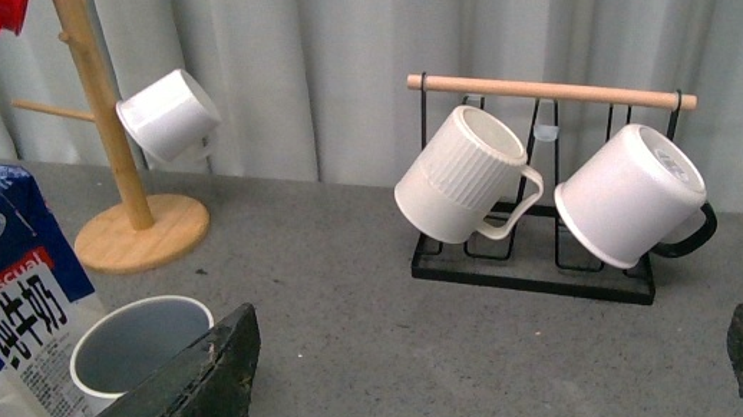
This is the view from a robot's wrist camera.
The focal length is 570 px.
Input: Find the distance between the cup located at <474, 158> and the camera.
(A) 45.4 centimeters
(B) 163.9 centimeters
(C) 23.9 centimeters
(D) 86.3 centimeters
Output: A
Input: How much do the fingers need to go left or right to get in line with the milk carton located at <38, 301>?
(A) 23.7 centimeters right
(B) 23.7 centimeters left
Output: B
Input: Along the approach axis only, how far from the fingertips to the milk carton?
(A) 8.1 centimeters
(B) 17.3 centimeters
Output: B
